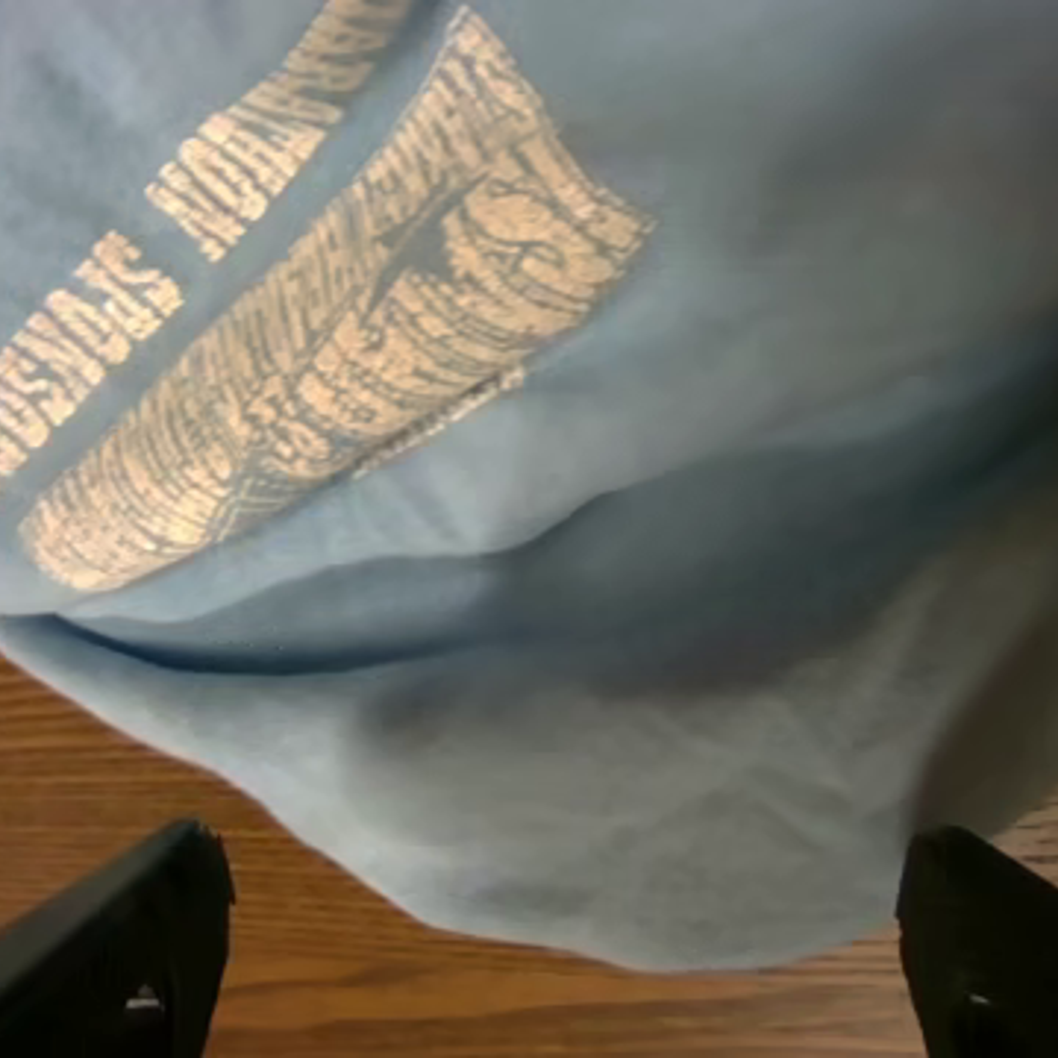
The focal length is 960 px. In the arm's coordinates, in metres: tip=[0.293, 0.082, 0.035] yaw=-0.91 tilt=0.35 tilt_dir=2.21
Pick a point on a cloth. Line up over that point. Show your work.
Cloth: at (618, 421)
Spot straight below the gripper: (629, 738)
Gap right in the picture ≈ -0.003 m
Gap up in the picture ≈ 0.038 m
Picture right, in the arm's axes = (cos(yaw), sin(yaw)) = (cos(-0.91), sin(-0.91)) = (0.614, -0.790)
Picture up, in the arm's axes = (-sin(yaw), cos(yaw)) = (0.790, 0.614)
Move = gap right × picture right + gap up × picture up = -0.003 × (0.614, -0.790) + 0.038 × (0.790, 0.614) = (0.028, 0.026) m
Goal = tip + move = (0.293, 0.082) + (0.028, 0.026) = (0.321, 0.108) m
Distance to move = √(0.028² + 0.026²) = 0.038 m
Already lined up (within 0.02 m)? 0.038 ≥ 0.02, so no
